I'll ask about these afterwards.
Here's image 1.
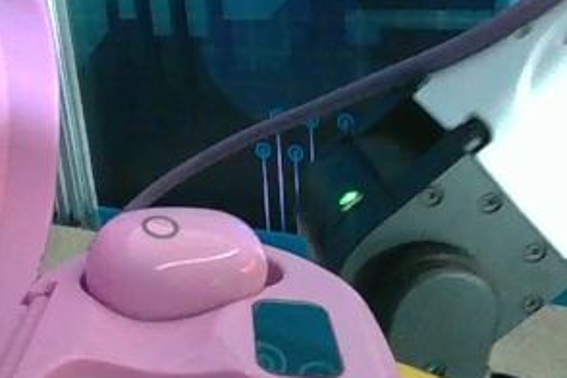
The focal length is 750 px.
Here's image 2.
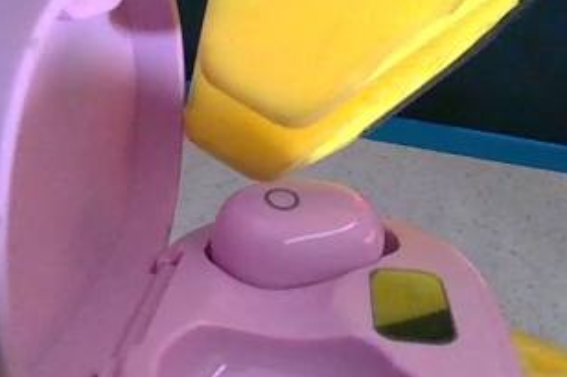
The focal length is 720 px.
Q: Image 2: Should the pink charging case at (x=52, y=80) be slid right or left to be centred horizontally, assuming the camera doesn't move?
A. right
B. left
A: A.
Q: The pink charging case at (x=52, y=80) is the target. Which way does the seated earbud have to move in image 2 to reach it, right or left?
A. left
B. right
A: A.
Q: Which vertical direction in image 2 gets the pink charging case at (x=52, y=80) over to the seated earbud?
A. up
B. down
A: B.
